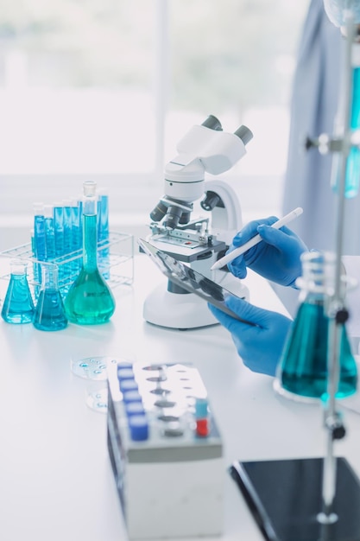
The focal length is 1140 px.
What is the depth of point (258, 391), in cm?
162.2
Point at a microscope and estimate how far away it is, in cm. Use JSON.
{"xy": [197, 229], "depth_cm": 191.4}
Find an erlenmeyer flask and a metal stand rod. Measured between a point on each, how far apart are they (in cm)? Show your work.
Erlenmeyer flask: pixel (314, 338), depth ≈ 122.7 cm
Metal stand rod: pixel (338, 308), depth ≈ 120.5 cm
Difference in the image plane ≈ 4.0 cm
Depth difference = 122.7 − 120.5 = 2.2 cm
Straight-line distance = √(difference in the image plane² + depth difference²) = √(4.0² + 2.2²) = 4.6 cm
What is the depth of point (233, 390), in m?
1.63
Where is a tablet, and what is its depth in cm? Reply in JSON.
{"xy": [190, 279], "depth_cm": 176.8}
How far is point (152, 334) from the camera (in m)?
1.84
